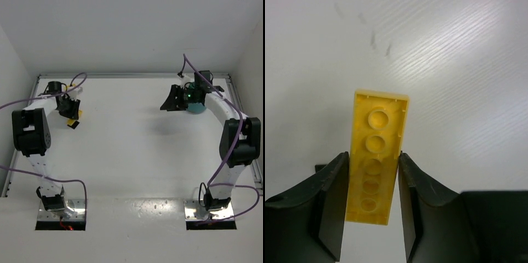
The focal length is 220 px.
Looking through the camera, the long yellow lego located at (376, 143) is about 131 mm away.
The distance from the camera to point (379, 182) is 140 mm.
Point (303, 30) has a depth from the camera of 191 mm.
